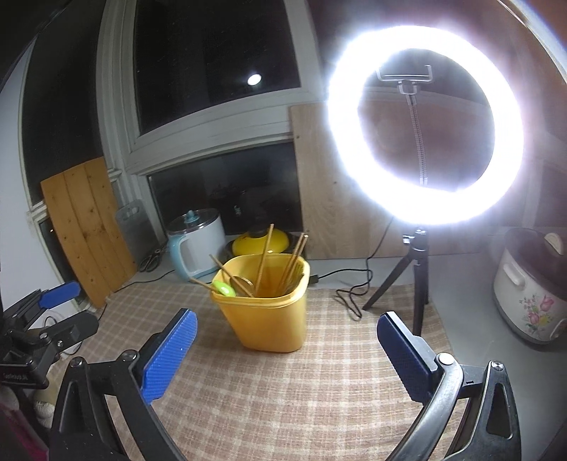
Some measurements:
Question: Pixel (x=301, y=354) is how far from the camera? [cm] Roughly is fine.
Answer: 34 centimeters

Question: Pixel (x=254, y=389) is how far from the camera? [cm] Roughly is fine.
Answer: 29 centimeters

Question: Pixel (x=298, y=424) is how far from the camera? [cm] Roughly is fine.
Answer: 23 centimeters

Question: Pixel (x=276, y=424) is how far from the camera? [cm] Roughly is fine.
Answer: 23 centimeters

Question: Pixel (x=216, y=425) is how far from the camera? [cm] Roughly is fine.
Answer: 23 centimeters

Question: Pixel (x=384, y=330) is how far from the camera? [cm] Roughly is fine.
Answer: 10 centimeters

